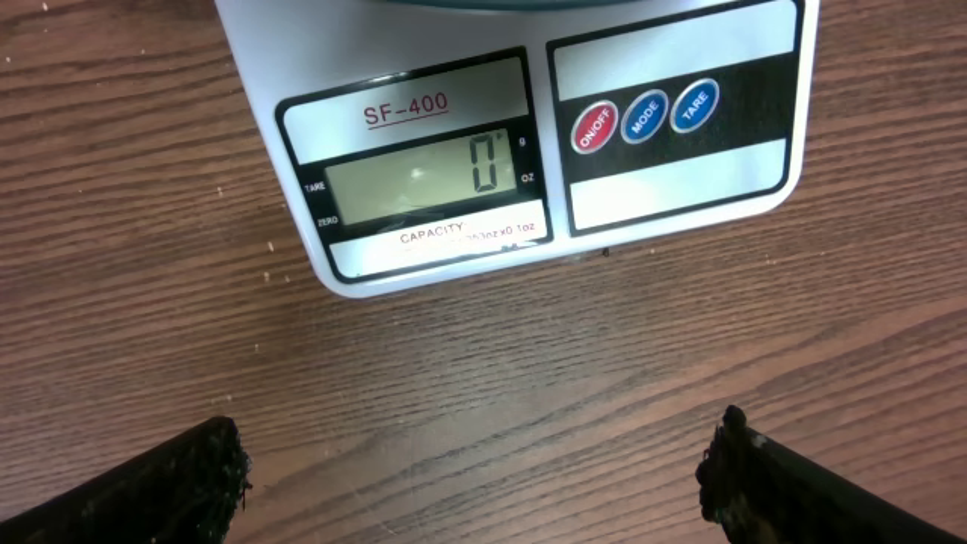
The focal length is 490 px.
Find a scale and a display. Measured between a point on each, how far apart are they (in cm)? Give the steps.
Scale: pixel (494, 141), depth ≈ 13.8 cm
Display: pixel (434, 174), depth ≈ 14.1 cm
Difference in the image plane ≈ 1.9 cm
Depth difference = 14.1 − 13.8 = 0.3 cm
Distance = √(difference in the image plane² + depth difference²) = √(1.9² + 0.3²) = 1.9 cm
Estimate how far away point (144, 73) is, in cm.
14.4
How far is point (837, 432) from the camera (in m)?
0.202
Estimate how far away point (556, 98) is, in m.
0.134
